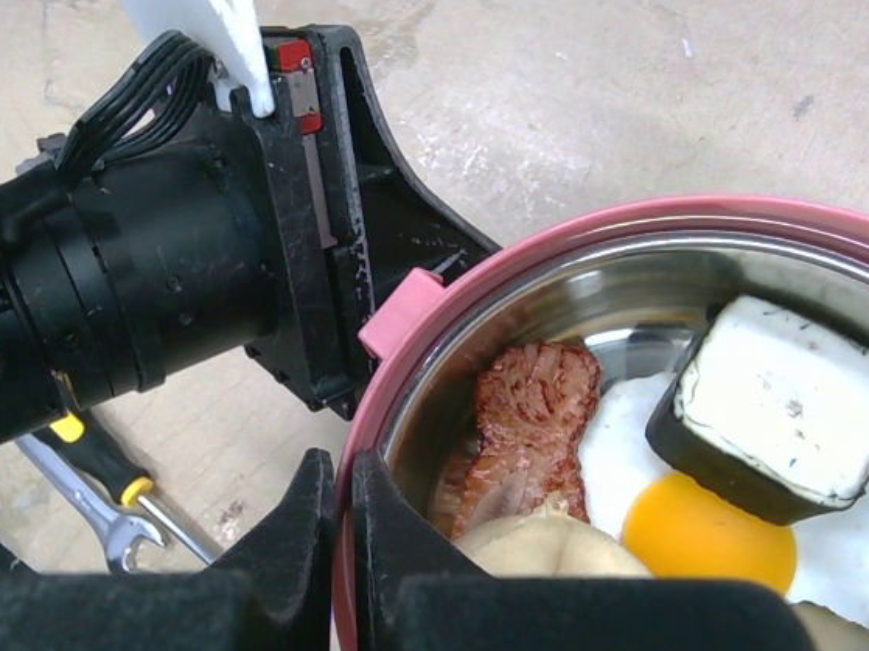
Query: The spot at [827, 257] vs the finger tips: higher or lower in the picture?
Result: higher
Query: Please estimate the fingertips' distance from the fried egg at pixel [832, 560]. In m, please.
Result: 0.116 m
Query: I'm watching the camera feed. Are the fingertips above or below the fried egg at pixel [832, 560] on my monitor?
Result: above
